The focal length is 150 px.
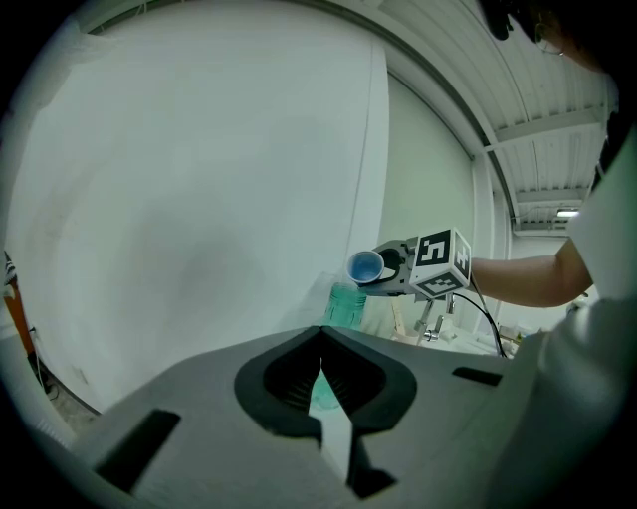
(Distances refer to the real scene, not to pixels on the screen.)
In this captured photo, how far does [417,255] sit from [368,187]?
0.269 meters

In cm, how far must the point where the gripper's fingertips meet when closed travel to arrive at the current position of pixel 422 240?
19.1

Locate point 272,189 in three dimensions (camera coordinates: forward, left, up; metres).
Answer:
(0.305, 0.102, 0.140)

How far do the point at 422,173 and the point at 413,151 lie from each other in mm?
142

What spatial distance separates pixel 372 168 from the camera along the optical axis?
1.286 feet

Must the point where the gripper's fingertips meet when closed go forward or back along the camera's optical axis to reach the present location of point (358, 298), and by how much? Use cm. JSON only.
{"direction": "forward", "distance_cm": 12.8}

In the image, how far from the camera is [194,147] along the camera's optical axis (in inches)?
9.29

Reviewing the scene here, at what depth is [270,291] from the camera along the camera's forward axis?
317 mm

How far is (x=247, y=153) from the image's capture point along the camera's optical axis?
0.280 meters

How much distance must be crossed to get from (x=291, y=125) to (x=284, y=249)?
31.1cm

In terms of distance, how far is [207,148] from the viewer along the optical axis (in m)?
0.247

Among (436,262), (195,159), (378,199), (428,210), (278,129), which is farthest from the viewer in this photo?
(428,210)

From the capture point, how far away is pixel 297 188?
0.323 m

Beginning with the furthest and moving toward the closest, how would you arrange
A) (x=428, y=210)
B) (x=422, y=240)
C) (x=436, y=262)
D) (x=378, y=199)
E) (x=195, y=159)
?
1. (x=428, y=210)
2. (x=378, y=199)
3. (x=195, y=159)
4. (x=422, y=240)
5. (x=436, y=262)

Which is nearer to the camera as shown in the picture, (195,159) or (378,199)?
(195,159)

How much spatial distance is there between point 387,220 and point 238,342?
700 mm

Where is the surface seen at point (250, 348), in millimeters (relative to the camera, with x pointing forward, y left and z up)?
(72, 39, -54)

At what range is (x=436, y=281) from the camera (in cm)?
16.8

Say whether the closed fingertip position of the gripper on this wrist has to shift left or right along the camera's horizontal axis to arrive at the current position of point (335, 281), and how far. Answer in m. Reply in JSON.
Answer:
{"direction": "right", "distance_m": 0.034}

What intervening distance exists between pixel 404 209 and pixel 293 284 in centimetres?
66.0

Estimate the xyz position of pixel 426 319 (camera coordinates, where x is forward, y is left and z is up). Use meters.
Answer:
(0.448, -0.387, -0.239)

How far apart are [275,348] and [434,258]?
20.6 cm

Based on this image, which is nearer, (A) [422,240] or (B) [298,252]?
(A) [422,240]

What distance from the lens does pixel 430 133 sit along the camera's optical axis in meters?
0.790

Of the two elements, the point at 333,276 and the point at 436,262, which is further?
the point at 333,276

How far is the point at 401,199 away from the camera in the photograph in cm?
66.5

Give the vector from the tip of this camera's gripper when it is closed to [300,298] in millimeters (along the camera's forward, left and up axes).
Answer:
(231, 52, -53)
